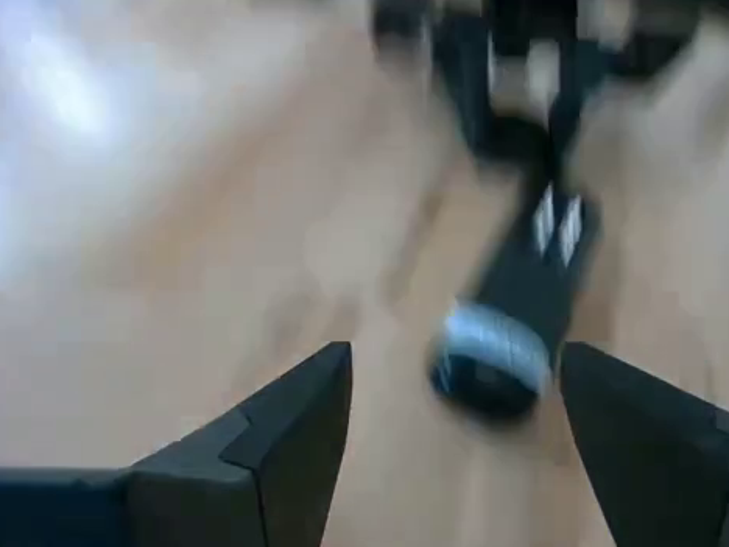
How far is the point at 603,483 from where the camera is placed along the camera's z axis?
8.4 centimetres

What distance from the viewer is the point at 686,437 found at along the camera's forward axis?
0.062 metres

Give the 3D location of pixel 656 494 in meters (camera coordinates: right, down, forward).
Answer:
(0.042, 0.032, 0.069)

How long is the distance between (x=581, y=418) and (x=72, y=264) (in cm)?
18.8

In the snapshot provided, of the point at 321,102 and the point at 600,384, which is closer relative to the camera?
the point at 600,384

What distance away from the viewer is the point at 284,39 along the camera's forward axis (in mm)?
322

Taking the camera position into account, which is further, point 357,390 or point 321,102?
point 321,102

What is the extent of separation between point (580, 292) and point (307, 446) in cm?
17.5

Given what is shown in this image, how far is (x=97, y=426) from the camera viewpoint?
163 mm

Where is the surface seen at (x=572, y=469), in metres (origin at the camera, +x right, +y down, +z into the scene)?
(0.072, 0.068, 0.167)

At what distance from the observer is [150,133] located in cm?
25.2

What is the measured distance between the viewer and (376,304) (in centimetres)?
20.2

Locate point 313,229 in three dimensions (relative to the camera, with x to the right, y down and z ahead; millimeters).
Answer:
(-21, -19, 224)

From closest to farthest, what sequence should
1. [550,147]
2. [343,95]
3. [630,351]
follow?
[630,351]
[550,147]
[343,95]

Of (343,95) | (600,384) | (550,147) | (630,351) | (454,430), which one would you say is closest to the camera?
(600,384)

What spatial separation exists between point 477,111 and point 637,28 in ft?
0.343

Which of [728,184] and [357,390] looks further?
[728,184]

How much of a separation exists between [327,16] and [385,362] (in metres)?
0.266

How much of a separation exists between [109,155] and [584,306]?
224mm

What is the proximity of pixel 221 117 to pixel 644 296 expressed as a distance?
0.225 m

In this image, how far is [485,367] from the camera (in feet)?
0.554

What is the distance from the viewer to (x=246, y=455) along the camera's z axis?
6.2cm

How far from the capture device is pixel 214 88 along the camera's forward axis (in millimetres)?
281
